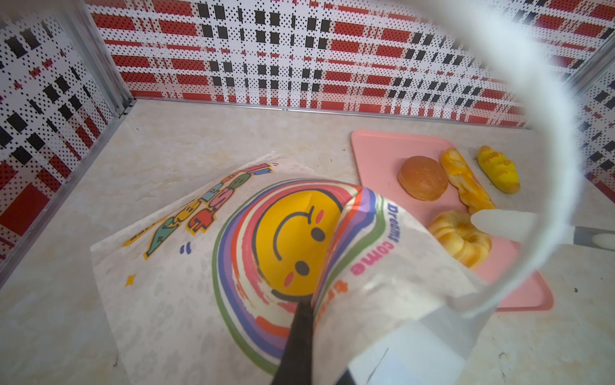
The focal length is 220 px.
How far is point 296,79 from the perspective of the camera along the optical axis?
0.563m

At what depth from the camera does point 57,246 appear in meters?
0.291

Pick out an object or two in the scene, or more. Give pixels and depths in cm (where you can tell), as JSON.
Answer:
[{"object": "yellow ring bread", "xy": [459, 238]}, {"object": "yellow loaf", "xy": [498, 170], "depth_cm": 48.3}, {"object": "round brown bun", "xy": [423, 178], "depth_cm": 40.7}, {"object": "braided stick", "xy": [466, 181], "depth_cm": 43.9}]

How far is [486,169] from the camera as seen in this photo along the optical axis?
1.657ft

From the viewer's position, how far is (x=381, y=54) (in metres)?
0.534

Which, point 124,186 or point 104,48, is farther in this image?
point 104,48

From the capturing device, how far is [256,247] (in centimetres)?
12.8

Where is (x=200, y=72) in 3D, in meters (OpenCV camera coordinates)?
(-0.269, -0.265, 0.519)

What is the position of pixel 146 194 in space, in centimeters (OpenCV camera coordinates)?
(-27.3, 0.6, 35.6)

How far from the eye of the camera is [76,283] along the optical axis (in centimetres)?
26.8

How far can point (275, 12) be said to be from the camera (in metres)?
0.452

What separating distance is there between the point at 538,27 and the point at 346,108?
473 millimetres

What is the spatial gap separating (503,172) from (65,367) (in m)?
0.752

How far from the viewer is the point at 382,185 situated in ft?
1.428

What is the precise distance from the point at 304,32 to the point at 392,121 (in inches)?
11.97

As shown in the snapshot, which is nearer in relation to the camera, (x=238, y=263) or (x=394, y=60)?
(x=238, y=263)

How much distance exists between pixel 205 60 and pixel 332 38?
0.980 feet

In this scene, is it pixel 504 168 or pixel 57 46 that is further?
pixel 504 168
